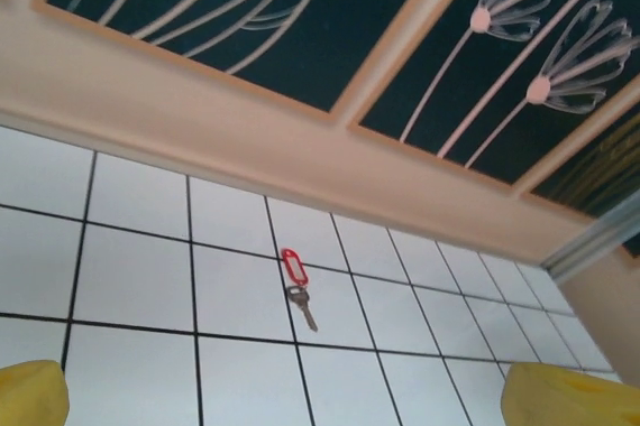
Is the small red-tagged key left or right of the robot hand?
right
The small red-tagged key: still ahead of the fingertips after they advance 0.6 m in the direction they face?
no
